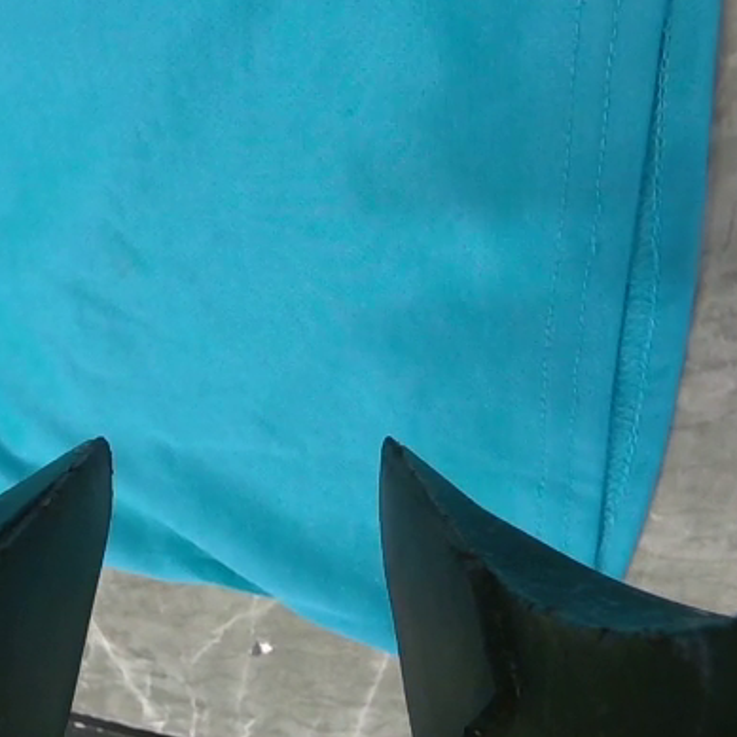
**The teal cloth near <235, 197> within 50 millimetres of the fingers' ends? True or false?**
False.

